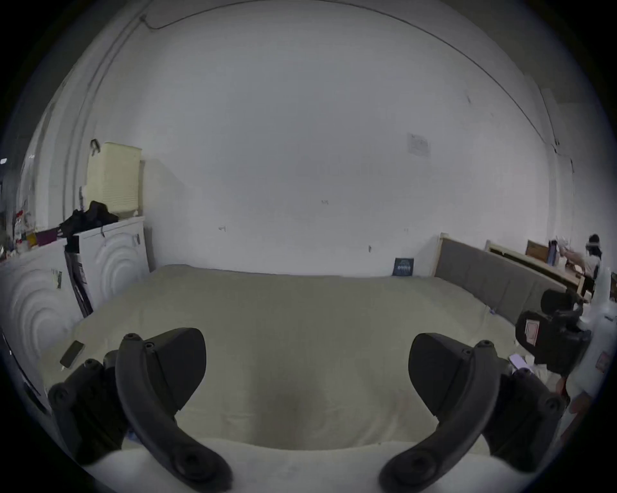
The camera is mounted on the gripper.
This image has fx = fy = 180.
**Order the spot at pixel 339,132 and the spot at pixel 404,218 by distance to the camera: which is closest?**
spot at pixel 339,132

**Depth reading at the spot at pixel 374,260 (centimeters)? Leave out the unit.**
123.2

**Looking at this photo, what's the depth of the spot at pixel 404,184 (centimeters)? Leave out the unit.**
111.6

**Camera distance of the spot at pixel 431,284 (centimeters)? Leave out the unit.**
103.7

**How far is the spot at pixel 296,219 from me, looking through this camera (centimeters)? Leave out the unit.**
112.0

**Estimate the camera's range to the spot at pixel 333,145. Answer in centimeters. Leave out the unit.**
102.5

